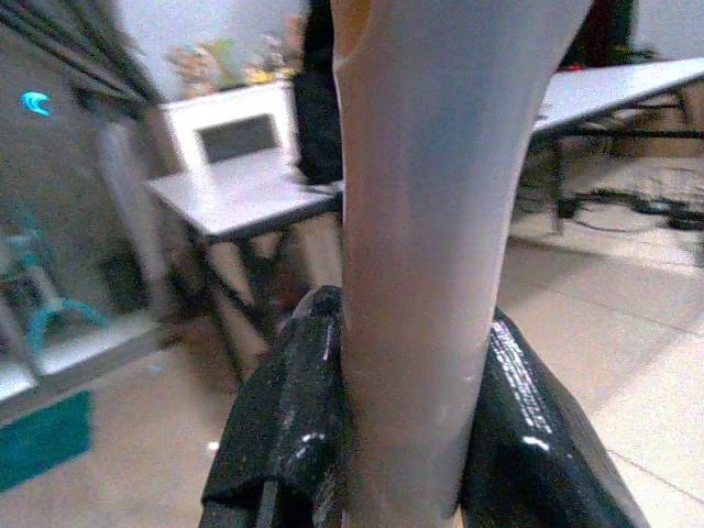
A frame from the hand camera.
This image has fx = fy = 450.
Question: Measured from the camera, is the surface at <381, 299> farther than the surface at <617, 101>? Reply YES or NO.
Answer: NO

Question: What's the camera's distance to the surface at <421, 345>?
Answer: 2.2 inches

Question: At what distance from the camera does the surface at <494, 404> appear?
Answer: 2.3 inches

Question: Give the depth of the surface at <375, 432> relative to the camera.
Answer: 2.5 inches

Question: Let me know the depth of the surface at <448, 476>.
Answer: 2.6 inches

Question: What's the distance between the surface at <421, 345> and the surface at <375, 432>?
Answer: 0.7 inches

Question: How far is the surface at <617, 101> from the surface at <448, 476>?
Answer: 39.1 inches

